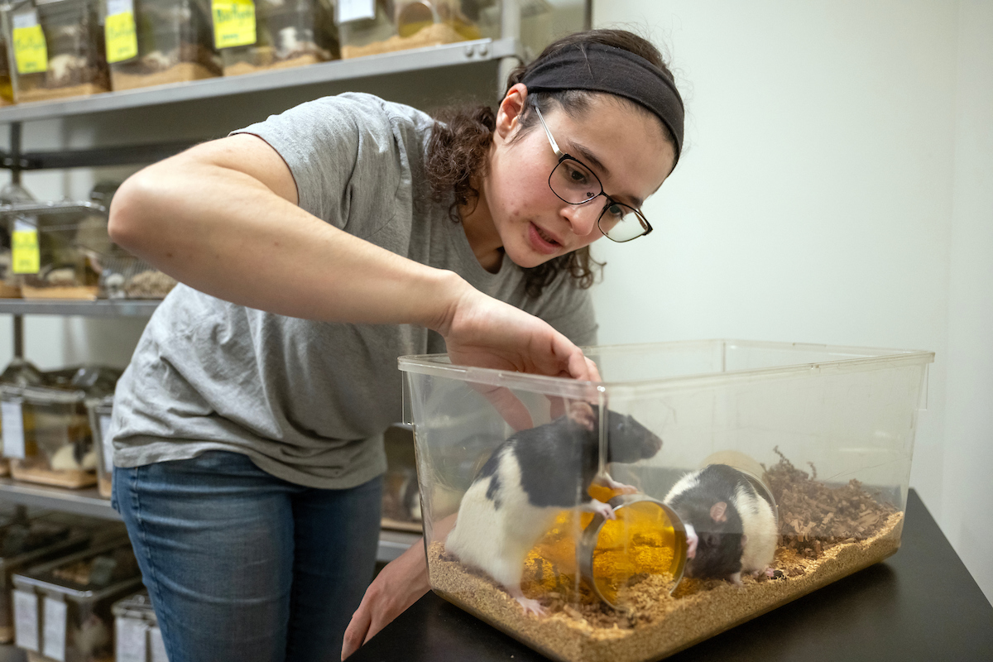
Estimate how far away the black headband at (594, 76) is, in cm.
82.8
